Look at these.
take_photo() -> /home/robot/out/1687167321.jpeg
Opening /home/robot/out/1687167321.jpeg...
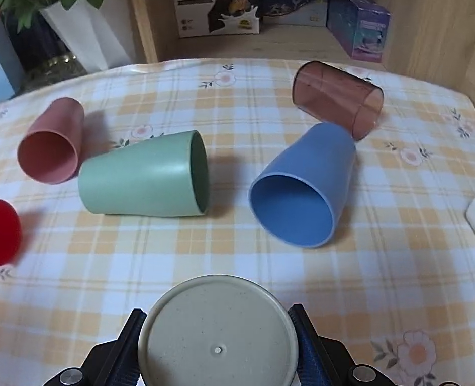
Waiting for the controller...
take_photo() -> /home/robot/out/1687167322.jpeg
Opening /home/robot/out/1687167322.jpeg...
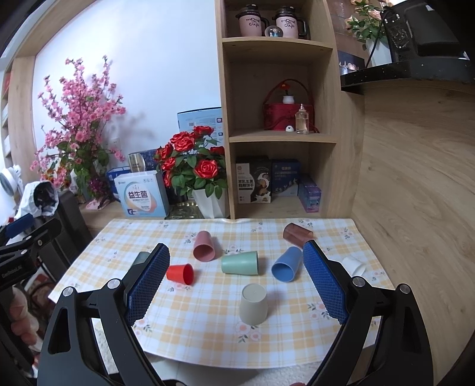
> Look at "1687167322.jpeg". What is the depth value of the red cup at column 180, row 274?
0.463 metres.
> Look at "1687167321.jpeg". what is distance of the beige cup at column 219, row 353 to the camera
0.089 metres.
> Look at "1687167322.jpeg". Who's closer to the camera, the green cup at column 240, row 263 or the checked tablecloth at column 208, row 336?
The checked tablecloth.
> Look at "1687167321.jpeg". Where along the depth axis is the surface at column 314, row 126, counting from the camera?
0.280 metres.
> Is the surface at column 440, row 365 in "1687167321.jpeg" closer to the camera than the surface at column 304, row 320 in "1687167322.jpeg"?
Yes.
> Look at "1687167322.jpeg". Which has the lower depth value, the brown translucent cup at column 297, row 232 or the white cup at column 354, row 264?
The white cup.
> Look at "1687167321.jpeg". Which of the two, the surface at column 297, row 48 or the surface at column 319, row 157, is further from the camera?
The surface at column 297, row 48.
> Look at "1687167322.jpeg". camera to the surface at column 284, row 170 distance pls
0.950 metres.
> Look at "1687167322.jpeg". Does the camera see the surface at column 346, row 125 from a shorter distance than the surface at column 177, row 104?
Yes.
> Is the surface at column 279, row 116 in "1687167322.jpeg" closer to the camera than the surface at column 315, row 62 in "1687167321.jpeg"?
No.
